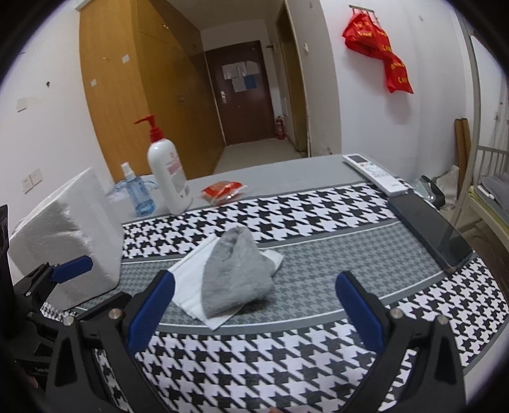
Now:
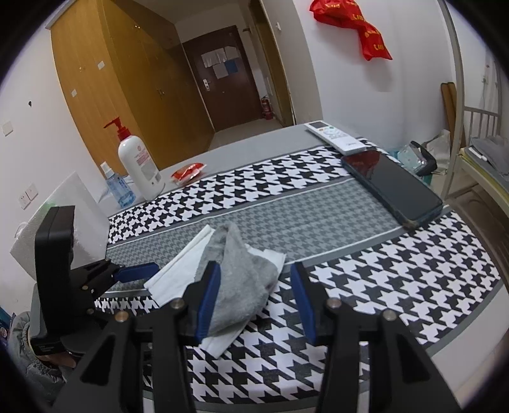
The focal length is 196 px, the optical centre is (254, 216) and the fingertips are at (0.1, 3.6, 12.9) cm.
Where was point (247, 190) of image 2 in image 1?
[298, 222]
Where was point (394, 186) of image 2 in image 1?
[436, 232]
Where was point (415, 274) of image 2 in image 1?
[454, 313]
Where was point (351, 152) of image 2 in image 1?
[396, 193]
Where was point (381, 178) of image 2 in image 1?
[424, 223]
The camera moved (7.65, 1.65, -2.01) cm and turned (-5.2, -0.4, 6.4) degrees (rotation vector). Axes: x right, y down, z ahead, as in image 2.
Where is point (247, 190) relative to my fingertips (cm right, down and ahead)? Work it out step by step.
Same point in image 1: (298, 222)
Lens distortion: small
Corrected for the turn = (298, 222) rotated by (5.2, 0.4, -6.4) degrees = (299, 199)
Disparity in x = 299 − 247 = 52 px
Pixels from centre = 299 − 254 = 45 px
Depth = (focal length × move right − pixels from centre × move ahead) / disparity = (196 × 7.65 − 45 × (-2.01)) / 52 = (1499.4 − (-90.45)) / 52 = 1589.85 / 52 = 30.6 cm
Right of the camera = (x − centre x) × depth / focal length = (247 − 254) × 30.6 / 196 = -1.1 cm
Down from the camera = (y − centre y) × depth / focal length = (190 − 216) × 30.6 / 196 = -4.1 cm
Offset = (right, down, depth) − fingertips = (-1.1, -4.1, 30.6) − (0.1, 3.6, 12.9) = (-1.2, -7.7, 17.7) cm
Would closing now pinch that exact spot? no
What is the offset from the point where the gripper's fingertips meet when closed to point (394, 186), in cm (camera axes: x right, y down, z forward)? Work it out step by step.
Same point in image 1: (436, 232)
Lens distortion: too large to triangulate
Depth by eye ≈ 20.0 cm
Right of the camera ≈ 17.8 cm
Down from the camera ≈ -3.9 cm
Offset = (right, down, depth) − fingertips = (17.8, -3.9, 20.0) − (0.1, 3.6, 12.9) = (17.7, -7.5, 7.1) cm
Would closing now pinch that exact spot? no
